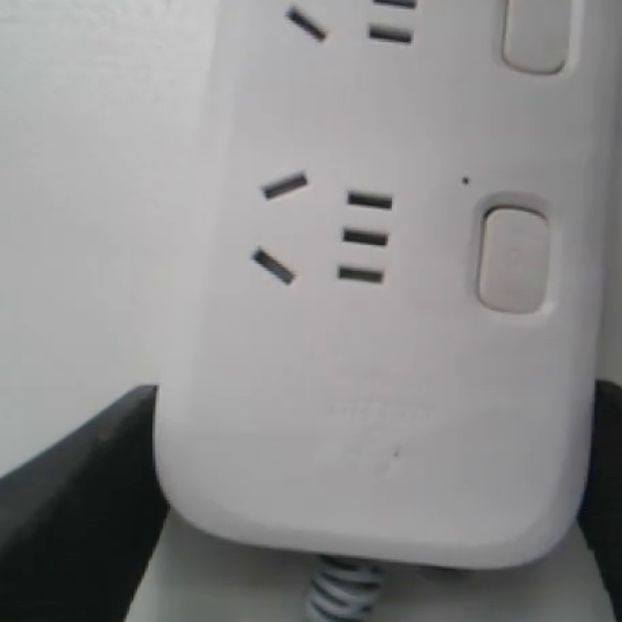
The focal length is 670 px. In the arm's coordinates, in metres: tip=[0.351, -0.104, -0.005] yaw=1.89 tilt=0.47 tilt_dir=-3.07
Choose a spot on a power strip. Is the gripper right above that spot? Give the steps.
Power strip: pixel (377, 391)
Spot straight below the gripper: (377, 458)
Offset right in the picture ≈ -0.002 m
Offset up in the picture ≈ 0.013 m
Picture right, in the arm's axes = (cos(yaw), sin(yaw)) = (cos(1.89), sin(1.89)) = (-0.314, 0.949)
Picture up, in the arm's axes = (-sin(yaw), cos(yaw)) = (-0.949, -0.314)
Move = offset right × picture right + offset up × picture up = -0.002 × (-0.314, 0.949) + 0.013 × (-0.949, -0.314) = (-0.012, -0.006) m
New position = tip + move = (0.351, -0.104) + (-0.012, -0.006) = (0.339, -0.110) m
Length of the move = √((-0.012)² + (-0.006)²) = 0.013 m
Lined up (within 0.02 m)? 0.013 < 0.02, so yes
